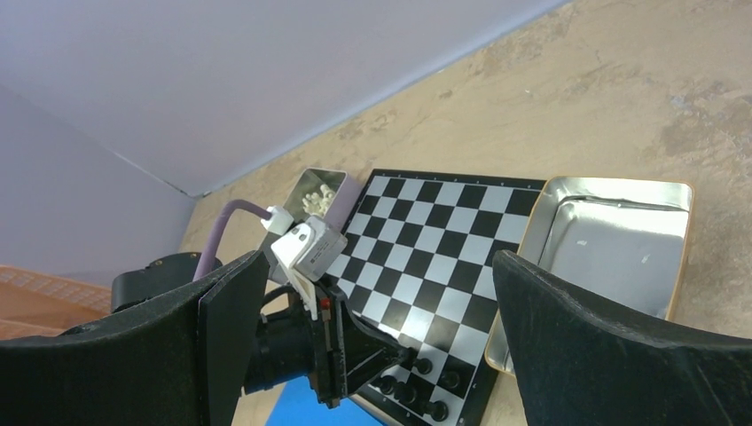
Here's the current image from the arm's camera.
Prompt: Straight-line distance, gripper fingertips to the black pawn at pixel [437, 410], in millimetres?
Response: 259 millimetres.

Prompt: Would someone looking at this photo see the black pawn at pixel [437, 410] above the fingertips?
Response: No.

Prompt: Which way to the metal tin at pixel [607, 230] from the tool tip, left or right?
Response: Right.

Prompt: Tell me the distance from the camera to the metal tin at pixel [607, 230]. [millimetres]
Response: 357 millimetres.

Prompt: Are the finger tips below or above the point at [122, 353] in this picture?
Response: Above.

